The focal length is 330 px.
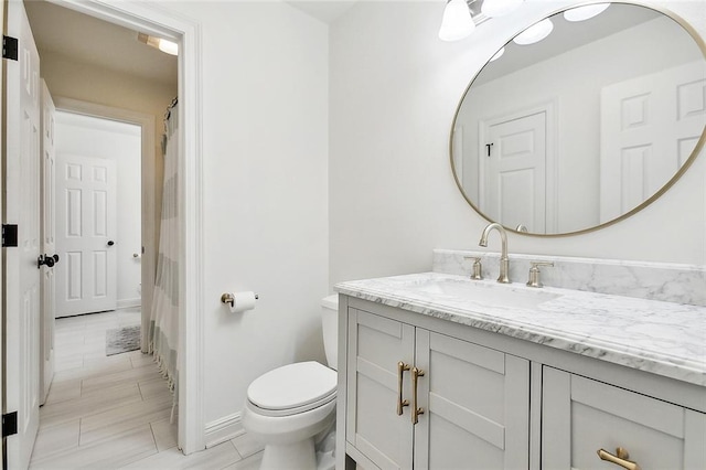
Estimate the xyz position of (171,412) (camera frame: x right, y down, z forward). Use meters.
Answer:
(-1.07, 1.05, 1.98)

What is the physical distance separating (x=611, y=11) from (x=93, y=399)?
3268 mm

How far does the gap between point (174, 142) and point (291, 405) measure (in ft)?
5.55

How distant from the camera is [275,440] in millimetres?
1309

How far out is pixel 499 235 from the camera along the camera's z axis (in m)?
1.37

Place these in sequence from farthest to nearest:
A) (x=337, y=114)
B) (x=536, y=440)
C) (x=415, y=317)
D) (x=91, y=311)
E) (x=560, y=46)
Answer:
(x=91, y=311) > (x=337, y=114) > (x=560, y=46) > (x=415, y=317) > (x=536, y=440)

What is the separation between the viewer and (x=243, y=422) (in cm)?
134

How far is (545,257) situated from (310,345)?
1474mm

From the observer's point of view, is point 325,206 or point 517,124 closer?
point 517,124

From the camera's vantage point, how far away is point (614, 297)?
1.01m

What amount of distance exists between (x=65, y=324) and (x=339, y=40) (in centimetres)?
421

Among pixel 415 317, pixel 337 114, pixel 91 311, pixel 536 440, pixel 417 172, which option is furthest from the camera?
pixel 91 311

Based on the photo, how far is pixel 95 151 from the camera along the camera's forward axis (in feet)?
14.4

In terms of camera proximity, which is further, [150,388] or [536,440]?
[150,388]

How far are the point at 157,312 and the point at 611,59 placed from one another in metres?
3.03

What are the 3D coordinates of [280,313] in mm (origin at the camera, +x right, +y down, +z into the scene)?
(-428, 467, 1976)

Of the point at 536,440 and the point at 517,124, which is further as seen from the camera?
the point at 517,124

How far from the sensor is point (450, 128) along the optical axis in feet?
4.95

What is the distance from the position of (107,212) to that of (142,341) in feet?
7.64

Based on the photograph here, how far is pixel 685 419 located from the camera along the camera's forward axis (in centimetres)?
53

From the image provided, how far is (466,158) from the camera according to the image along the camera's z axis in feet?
4.79

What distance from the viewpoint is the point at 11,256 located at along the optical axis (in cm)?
134

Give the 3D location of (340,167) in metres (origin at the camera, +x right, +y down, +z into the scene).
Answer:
(-0.08, -0.43, 2.11)
